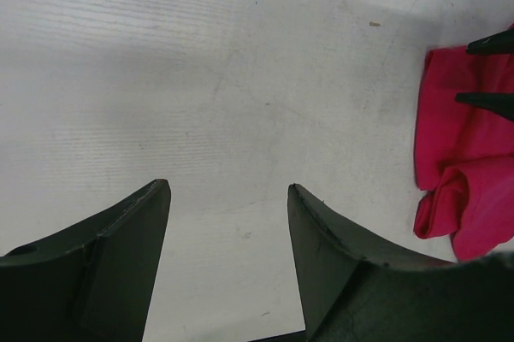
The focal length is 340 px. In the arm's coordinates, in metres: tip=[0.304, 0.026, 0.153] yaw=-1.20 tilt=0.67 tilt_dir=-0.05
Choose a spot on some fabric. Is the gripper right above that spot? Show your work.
Fabric: pixel (463, 141)
Spot straight below the gripper: (182, 126)
Gap right in the picture ≈ 0.312 m
Gap up in the picture ≈ -0.034 m
Picture right, in the arm's axes = (cos(yaw), sin(yaw)) = (cos(-1.20), sin(-1.20)) = (0.362, -0.932)
Picture up, in the arm's axes = (-sin(yaw), cos(yaw)) = (0.932, 0.362)
Move = gap right * picture right + gap up * picture up = 0.312 * (0.362, -0.932) + (-0.034) * (0.932, 0.362) = (0.081, -0.303) m
Target = tip + move = (0.304, 0.026) + (0.081, -0.303) = (0.385, -0.277) m
Length of the move = sqrt(0.081^2 + (-0.303)^2) = 0.314 m
Lined up (within 0.02 m)? 0.314 >= 0.02, so no
